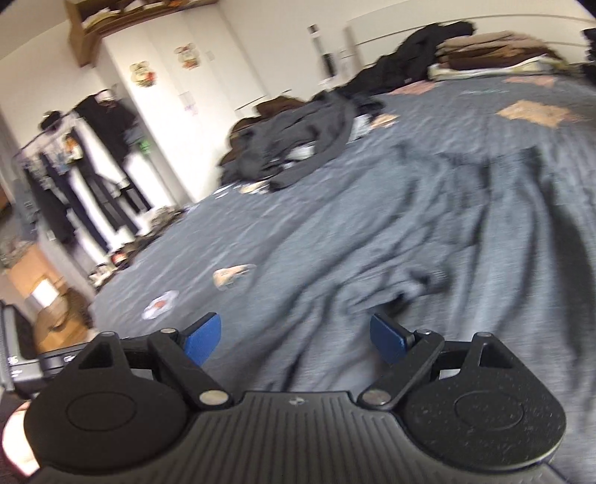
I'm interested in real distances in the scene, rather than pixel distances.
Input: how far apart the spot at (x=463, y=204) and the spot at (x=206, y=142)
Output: 7.0ft
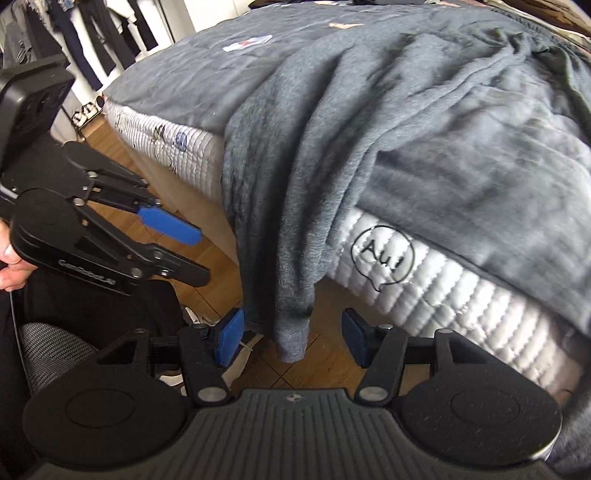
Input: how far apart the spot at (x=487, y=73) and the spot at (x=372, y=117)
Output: 0.5ft
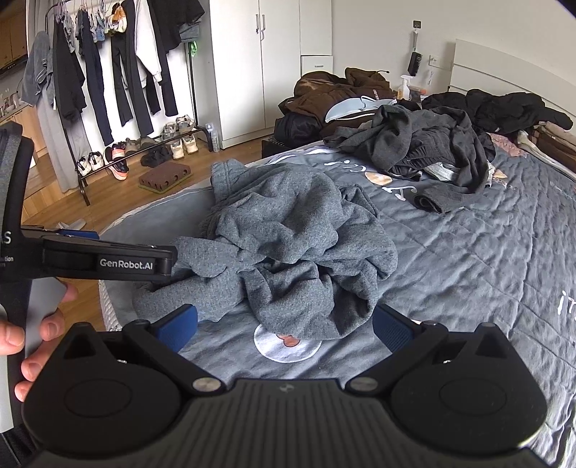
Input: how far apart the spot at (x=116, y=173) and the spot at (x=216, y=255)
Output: 5.8ft
